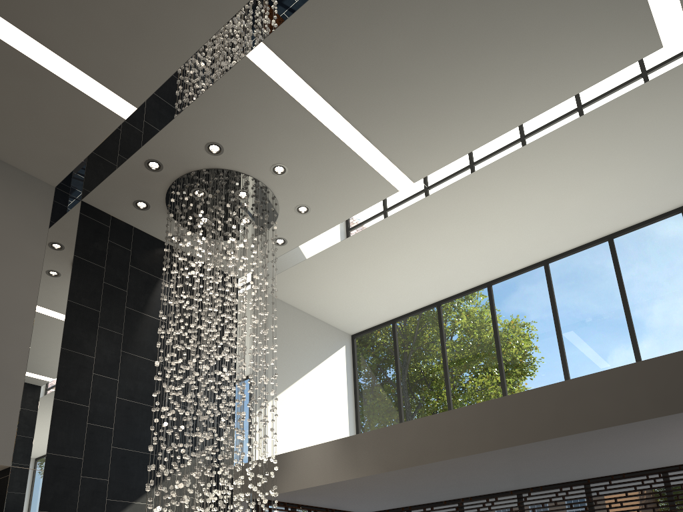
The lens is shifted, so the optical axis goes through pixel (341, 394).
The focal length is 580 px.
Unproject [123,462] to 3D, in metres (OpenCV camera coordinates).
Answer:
(-2.34, 0.73, 6.17)

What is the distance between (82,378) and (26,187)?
2.11 meters

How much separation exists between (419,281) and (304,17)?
438 centimetres

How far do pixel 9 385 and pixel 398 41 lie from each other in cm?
468

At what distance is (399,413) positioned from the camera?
9.11m

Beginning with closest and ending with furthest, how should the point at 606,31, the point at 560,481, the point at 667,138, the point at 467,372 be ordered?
the point at 606,31
the point at 667,138
the point at 560,481
the point at 467,372

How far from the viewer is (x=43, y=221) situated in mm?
6137

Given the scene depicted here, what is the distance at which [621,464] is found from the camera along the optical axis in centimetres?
626

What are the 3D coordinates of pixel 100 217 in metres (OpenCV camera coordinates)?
(-2.81, -2.06, 6.71)

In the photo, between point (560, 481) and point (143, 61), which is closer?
point (143, 61)

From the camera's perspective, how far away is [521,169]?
6361 mm

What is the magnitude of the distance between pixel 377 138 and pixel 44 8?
3.04 m

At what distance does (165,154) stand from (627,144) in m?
4.85

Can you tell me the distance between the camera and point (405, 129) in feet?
18.9

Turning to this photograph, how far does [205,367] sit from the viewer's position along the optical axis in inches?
228

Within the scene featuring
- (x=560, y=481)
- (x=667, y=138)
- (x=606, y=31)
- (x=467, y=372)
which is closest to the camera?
(x=606, y=31)

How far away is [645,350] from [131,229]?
21.1 feet

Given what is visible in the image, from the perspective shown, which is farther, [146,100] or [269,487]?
[269,487]

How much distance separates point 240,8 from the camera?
14.8ft

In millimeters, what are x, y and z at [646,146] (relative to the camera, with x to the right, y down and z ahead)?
(3242, -2634, 6111)

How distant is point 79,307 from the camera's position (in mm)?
6211

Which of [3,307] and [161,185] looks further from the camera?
[161,185]

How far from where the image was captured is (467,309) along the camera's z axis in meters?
8.77
